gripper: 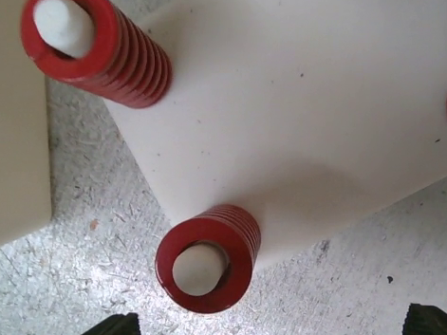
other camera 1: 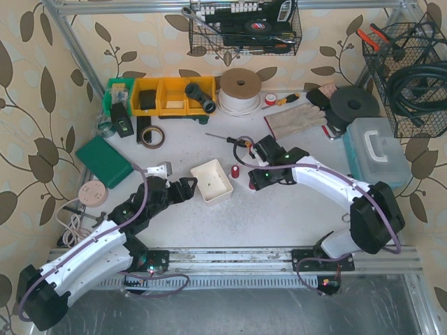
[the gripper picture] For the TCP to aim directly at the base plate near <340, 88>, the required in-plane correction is 3.2 cm right and 4.3 cm up.
